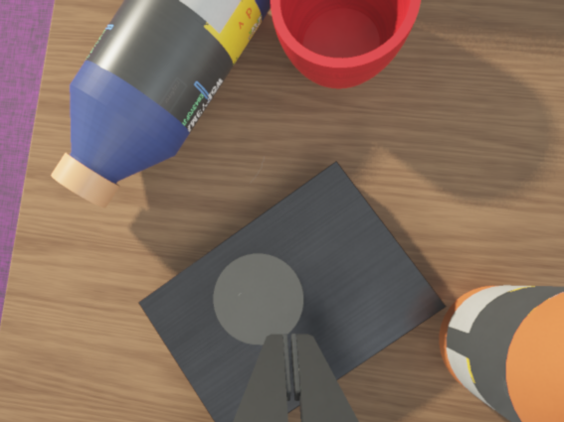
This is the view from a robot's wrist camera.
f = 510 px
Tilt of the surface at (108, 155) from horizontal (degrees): 47
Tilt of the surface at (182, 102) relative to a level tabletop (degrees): 63
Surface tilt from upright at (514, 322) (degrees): 0
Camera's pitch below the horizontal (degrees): 81
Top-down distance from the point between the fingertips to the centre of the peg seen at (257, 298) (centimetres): 2.2
